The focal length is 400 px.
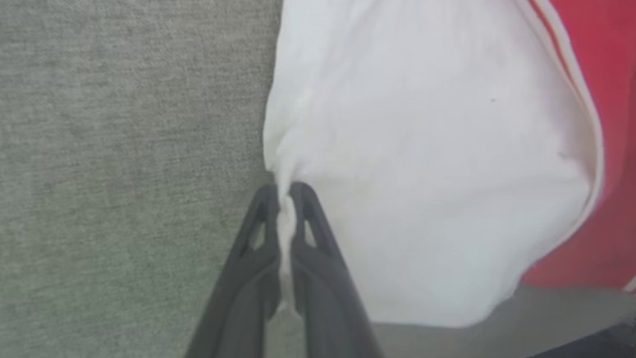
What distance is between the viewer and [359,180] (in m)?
0.135

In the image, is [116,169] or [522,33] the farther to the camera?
[522,33]

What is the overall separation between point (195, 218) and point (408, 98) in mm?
81

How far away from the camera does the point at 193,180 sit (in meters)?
0.126

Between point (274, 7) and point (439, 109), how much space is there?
6.6cm

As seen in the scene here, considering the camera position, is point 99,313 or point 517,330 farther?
point 517,330

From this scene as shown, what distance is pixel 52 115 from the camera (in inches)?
4.45

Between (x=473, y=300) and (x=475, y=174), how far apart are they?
0.046 m

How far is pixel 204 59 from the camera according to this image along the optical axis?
0.408 ft

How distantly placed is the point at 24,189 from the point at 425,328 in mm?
147

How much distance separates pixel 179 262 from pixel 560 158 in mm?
139

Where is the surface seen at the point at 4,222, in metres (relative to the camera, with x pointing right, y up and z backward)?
(-0.091, -0.013, -0.112)

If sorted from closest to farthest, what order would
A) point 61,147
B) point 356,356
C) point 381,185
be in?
point 356,356 < point 61,147 < point 381,185

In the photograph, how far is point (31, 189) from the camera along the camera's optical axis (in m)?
0.113

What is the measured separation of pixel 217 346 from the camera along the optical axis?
0.200 feet

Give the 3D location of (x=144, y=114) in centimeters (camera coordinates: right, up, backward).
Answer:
(-5.3, 2.0, -12.0)

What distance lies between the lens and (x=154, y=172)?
0.402 feet

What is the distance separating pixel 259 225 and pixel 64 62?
0.079 m

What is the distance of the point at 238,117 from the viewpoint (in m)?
0.129

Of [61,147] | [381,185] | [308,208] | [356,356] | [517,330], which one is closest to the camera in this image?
[356,356]

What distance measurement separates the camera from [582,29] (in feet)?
0.524

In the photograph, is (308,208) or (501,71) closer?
(308,208)

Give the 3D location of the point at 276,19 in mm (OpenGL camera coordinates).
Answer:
(-14, 53, -130)
